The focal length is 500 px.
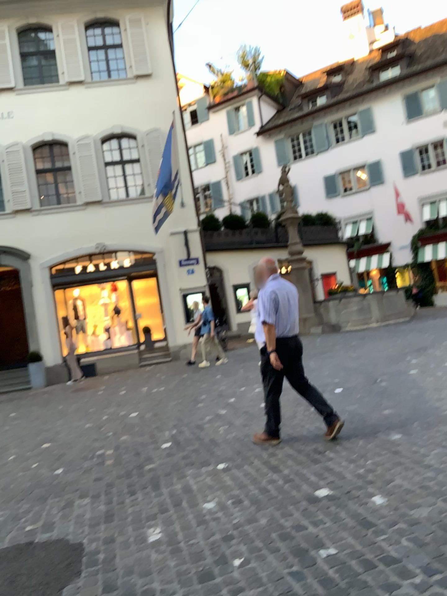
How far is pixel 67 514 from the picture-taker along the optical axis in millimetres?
3512

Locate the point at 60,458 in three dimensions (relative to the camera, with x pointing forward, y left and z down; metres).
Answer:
(4.85, 1.57, 1.63)

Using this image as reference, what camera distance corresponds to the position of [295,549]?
259 centimetres

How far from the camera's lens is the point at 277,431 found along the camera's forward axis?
4.44m

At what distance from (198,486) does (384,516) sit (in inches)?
53.9

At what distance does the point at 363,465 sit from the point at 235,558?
4.27ft

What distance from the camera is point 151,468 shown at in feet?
13.6

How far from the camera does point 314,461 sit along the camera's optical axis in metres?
3.73

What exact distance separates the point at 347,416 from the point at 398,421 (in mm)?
472

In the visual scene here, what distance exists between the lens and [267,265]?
4426 mm

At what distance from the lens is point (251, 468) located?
12.4 feet

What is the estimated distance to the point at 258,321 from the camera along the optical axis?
436cm

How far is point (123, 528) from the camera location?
315 centimetres

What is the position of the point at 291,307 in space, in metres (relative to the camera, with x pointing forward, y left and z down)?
(4.35, -0.60, 0.14)

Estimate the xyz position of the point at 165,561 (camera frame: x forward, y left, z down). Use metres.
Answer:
(2.69, 0.31, 1.45)
